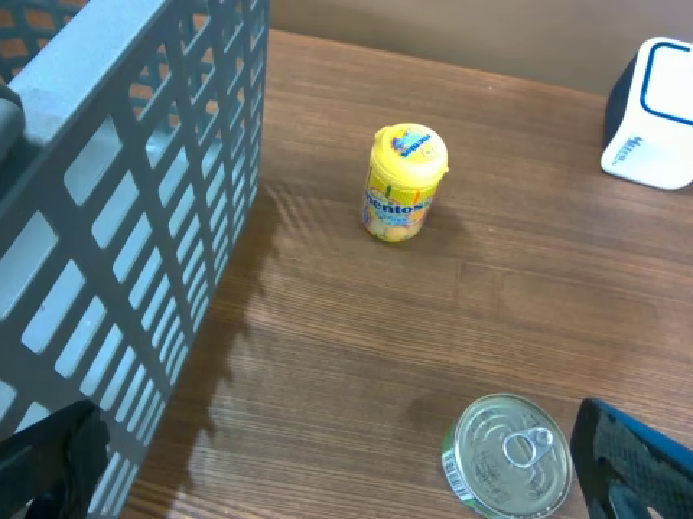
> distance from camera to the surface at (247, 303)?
14.5 inches.
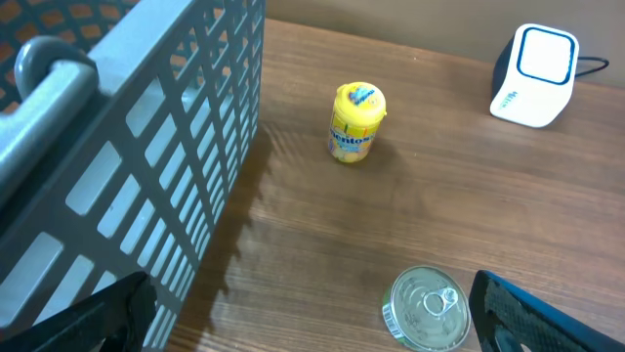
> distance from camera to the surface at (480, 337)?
3.5 inches.
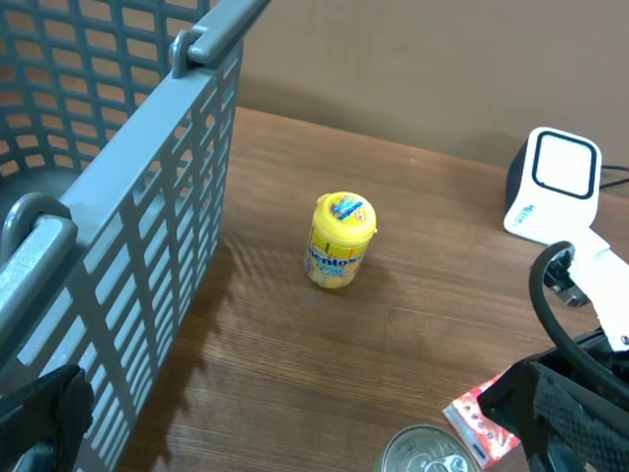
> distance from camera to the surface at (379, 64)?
21.9 inches.
